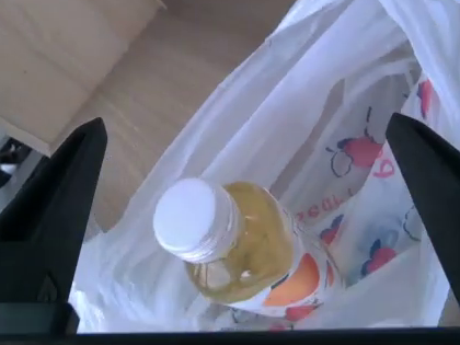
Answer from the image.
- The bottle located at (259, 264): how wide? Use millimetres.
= 63
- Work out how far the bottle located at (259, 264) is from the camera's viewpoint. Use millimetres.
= 188
